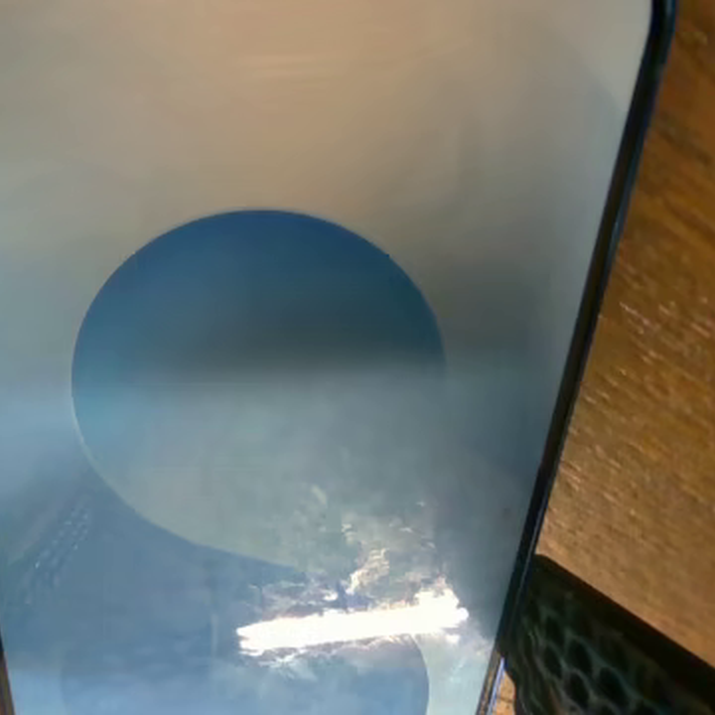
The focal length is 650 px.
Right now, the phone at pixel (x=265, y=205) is 5.6 cm from the gripper tips.
